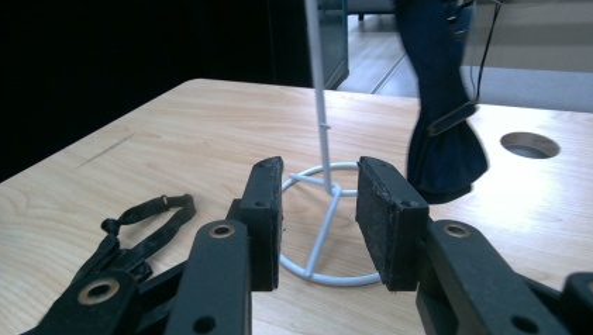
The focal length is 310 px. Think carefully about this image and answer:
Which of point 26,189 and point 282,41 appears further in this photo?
point 282,41

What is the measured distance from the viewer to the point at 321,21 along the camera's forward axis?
1.48 meters

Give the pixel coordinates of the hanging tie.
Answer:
[445,140]

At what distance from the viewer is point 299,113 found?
1.391 ft

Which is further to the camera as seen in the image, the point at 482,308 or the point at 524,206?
the point at 524,206

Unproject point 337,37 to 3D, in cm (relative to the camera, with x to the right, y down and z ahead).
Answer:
(23.3, -74.4, 174.2)

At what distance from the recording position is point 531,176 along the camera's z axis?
0.27 m

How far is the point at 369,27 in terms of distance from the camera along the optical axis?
3198 millimetres

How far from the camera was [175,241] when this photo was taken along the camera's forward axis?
10.34 inches

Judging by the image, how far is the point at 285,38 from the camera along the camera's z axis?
4.253 ft

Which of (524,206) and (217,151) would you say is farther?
(217,151)

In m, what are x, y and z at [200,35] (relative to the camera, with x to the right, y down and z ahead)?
(-0.417, -0.574, 1.328)

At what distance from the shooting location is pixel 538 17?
107.9 centimetres

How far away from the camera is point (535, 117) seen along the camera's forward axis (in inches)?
13.54

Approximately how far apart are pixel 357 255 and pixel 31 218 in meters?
0.33

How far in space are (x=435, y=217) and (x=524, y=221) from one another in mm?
64

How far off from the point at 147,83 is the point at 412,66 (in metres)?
1.31

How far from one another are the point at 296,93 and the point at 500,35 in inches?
43.23
